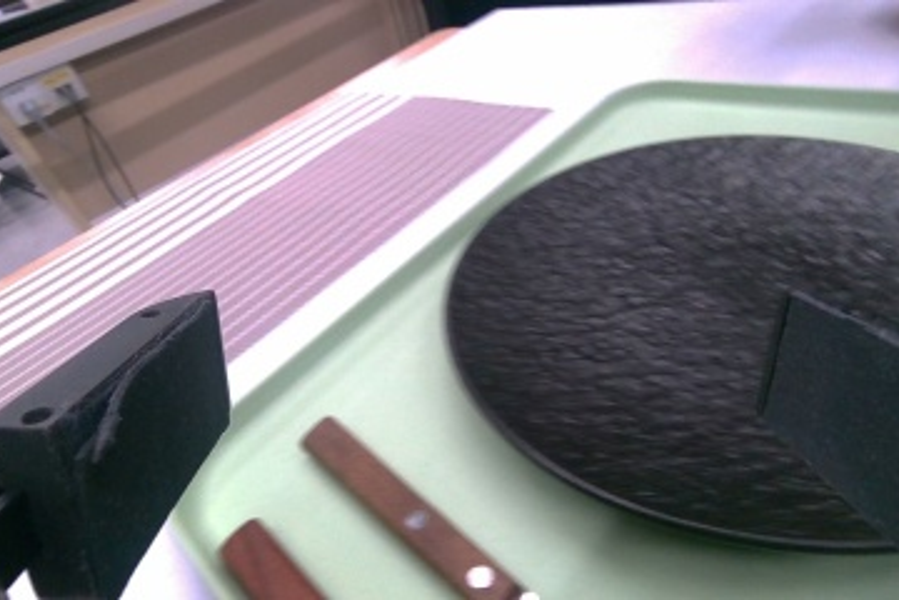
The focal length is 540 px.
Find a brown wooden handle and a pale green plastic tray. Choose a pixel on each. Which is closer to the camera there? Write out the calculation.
Brown wooden handle: pixel (463, 563), depth: about 16.0 cm
Pale green plastic tray: pixel (373, 376), depth: about 23.5 cm
Compare the depths: 16.0 < 23.5
Answer: brown wooden handle
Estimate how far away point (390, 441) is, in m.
0.206
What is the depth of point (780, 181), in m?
0.247
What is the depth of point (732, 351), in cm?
19.0
